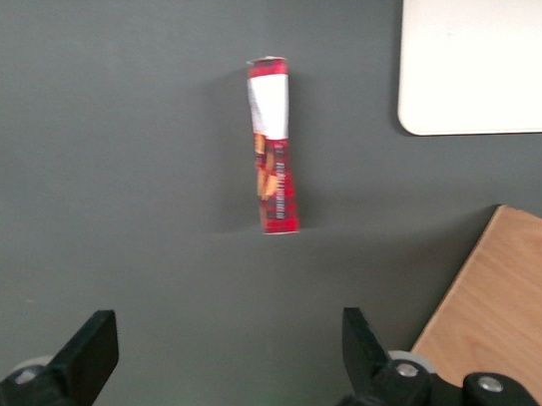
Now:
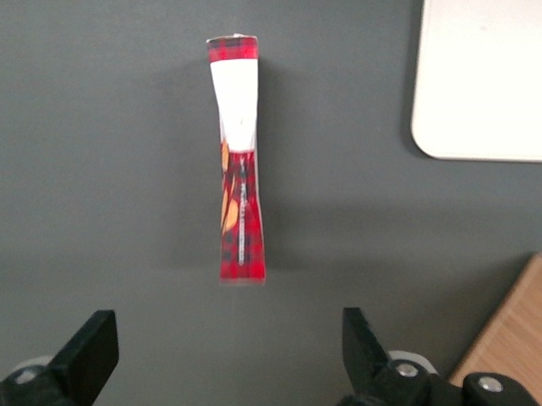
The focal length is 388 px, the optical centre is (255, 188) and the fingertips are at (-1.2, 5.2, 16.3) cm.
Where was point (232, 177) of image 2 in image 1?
[269, 158]
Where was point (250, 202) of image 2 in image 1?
[286, 175]
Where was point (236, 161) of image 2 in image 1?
[272, 146]
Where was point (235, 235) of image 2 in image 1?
[274, 199]
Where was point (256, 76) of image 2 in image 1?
[284, 86]
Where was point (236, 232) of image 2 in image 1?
[275, 197]
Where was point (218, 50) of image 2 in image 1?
[255, 69]
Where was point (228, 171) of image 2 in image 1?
[264, 154]
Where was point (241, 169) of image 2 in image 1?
[276, 152]
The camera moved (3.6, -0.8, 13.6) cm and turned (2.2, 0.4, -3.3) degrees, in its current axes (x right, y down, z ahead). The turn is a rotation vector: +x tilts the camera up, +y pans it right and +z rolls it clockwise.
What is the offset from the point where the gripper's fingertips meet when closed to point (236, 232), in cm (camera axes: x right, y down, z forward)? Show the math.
Match in image 1: (275, 197)
Lens distortion: small
Corrected for the turn = (275, 197) rotated by (-2.2, -0.4, 3.3) degrees = (271, 213)
Disparity in x = 271 - 236 = 35 px
Pixels from centre = 271 - 255 = 16 px
Depth = (focal length * move right - pixels from centre * move ahead) / disparity = (388 * 3.6 - 16 * 13.6) / 35 = (1396.8 - 217.6) / 35 = 1179.2 / 35 = 33.7 cm
Right of the camera = (x - centre x) * depth / focal length = (236 - 255) * 33.7 / 388 = -1.7 cm
Down from the camera = (y - centre y) * depth / focal length = (232 - 188) * 33.7 / 388 = 3.8 cm
Offset = (right, down, depth) - fingertips = (-1.7, 3.8, 33.7) - (-1.2, 5.2, 16.3) = (-0.5, -1.4, 17.4) cm
If I closed now, would that point be between the fingertips? no
